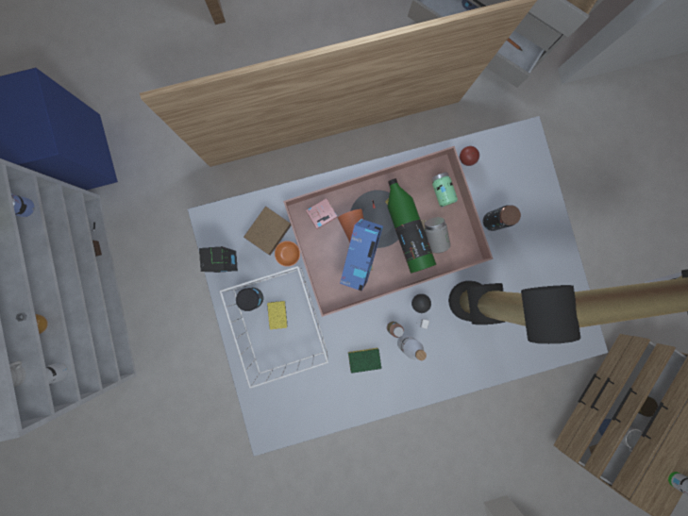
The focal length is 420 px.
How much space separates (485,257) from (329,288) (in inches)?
21.43

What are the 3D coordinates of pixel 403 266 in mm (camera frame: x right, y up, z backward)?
(207, -29, -1463)

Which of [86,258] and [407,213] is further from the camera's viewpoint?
[86,258]

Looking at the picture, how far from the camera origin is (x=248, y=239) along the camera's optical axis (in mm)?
1388

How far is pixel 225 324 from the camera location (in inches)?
56.17

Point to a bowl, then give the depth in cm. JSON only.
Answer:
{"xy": [287, 253], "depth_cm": 144.4}

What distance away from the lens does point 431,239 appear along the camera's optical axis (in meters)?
1.394

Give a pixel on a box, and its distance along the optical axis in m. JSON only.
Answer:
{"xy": [360, 254], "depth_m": 1.292}

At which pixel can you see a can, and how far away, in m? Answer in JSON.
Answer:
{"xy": [249, 299], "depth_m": 1.326}

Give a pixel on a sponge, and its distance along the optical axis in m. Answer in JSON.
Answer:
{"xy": [364, 360], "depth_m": 1.416}

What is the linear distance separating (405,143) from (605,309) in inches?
56.24

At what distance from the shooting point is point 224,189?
2095mm

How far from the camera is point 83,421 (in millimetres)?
2009

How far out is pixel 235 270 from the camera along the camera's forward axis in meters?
1.399

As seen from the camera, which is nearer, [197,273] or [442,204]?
[442,204]

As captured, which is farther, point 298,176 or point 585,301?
point 298,176

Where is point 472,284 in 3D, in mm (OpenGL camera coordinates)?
(438, -89, -1439)

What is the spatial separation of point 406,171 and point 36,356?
1406 mm

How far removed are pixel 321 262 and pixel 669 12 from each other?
1673 millimetres

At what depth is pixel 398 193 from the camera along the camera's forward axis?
1362mm

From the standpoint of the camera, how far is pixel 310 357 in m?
1.430
